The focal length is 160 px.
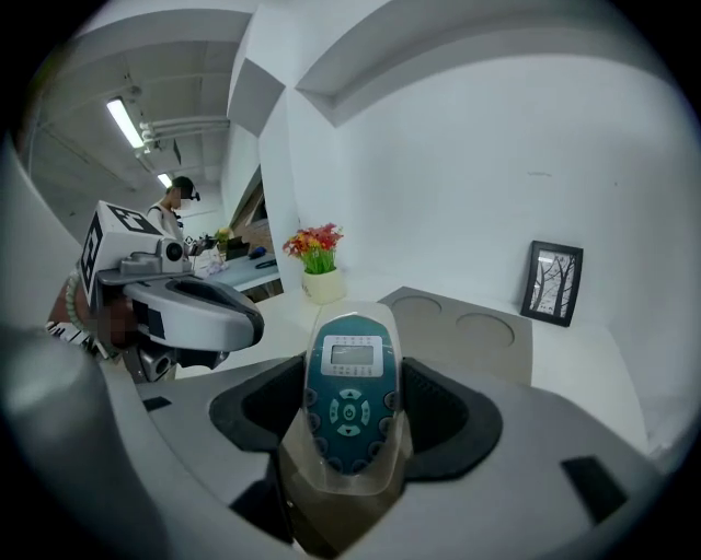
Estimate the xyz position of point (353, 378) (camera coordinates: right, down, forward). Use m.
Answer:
(0.000, 0.051, 0.077)

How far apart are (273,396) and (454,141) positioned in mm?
503

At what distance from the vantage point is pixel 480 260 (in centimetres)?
33.1

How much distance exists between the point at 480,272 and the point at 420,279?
17.1 centimetres

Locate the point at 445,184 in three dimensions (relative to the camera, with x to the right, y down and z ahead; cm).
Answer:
(21.9, -22.8, 33.4)

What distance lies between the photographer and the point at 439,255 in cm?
40.6

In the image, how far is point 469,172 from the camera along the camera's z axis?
284 millimetres

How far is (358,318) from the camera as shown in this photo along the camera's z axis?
9.9 cm

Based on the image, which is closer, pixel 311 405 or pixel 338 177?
pixel 311 405

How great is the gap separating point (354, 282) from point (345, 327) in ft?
1.421

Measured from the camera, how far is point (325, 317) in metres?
0.102

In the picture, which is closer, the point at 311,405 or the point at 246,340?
the point at 311,405

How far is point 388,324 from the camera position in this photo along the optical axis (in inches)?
3.86

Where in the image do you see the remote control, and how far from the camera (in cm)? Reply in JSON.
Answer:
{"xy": [348, 399], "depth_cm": 7.1}

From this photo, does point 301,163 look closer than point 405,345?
No

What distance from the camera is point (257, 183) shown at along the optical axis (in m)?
1.207

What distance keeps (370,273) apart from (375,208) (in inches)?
8.91

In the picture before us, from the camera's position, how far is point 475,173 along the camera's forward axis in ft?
0.901
